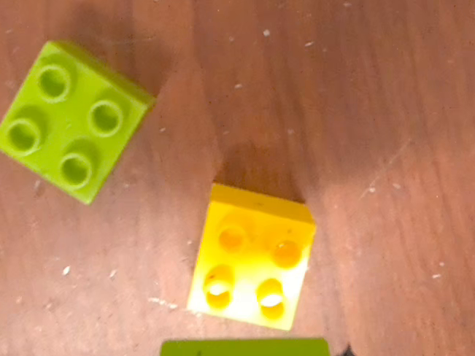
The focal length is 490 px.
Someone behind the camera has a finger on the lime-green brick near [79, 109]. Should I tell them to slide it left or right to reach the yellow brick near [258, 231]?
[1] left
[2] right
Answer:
[2]
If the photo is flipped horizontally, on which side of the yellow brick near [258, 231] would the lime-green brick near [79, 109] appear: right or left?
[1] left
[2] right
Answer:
[2]
